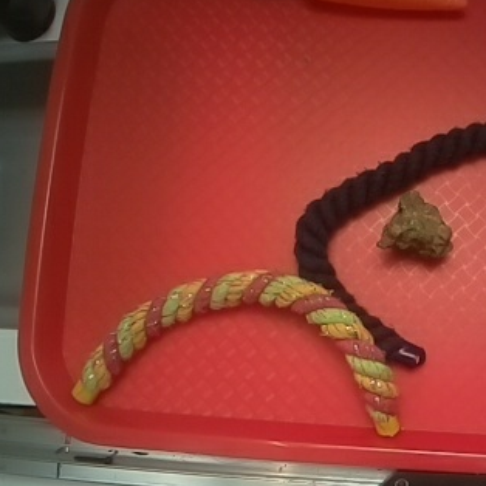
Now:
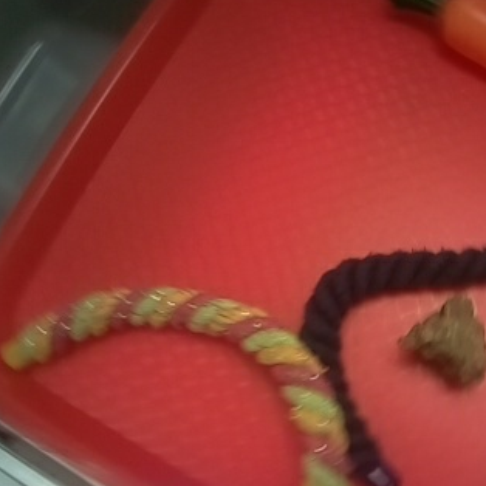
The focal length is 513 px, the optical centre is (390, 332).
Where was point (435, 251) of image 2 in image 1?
[375, 167]
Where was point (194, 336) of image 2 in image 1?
[218, 314]
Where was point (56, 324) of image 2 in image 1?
[104, 352]
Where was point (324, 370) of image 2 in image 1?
[331, 292]
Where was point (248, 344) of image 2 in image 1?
[265, 297]
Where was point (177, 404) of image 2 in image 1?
[229, 371]
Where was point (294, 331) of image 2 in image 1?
[294, 274]
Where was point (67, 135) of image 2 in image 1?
[37, 202]
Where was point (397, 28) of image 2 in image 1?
[265, 1]
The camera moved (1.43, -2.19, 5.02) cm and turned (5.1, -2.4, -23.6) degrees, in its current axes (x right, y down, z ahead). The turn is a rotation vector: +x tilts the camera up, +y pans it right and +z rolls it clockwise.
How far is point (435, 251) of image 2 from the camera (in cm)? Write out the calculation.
Match in image 1: (375, 167)
Lens distortion: small
Without the rotation = (375, 167) rotated by (-5.1, 2.4, 23.6) degrees = (453, 226)
Parallax in y = 226 − 251 = -25 px
Pixels from centre = 226 − 332 = -106 px
Depth = (focal length × move down − pixels from centre × move ahead) / parallax = (513 × (-2.19) − (-106) × 5.02) / (-25) = (-1123.47 − (-532.12)) / (-25) = -591.35 / (-25) = 23.7 cm
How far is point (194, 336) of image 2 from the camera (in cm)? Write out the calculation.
Match in image 1: (218, 314)
Lens distortion: small
Without the rotation = (218, 314) rotated by (-5.1, 2.4, 23.6) degrees = (254, 296)
Parallax in x = 254 − 194 = 60 px
Pixels from centre = 254 − 390 = -136 px
Depth = (focal length × move right − pixels from centre × move ahead) / parallax = (513 × 1.43 − (-136) × 5.02) / 60 = (733.59 − (-682.72)) / 60 = 1416.31 / 60 = 23.6 cm
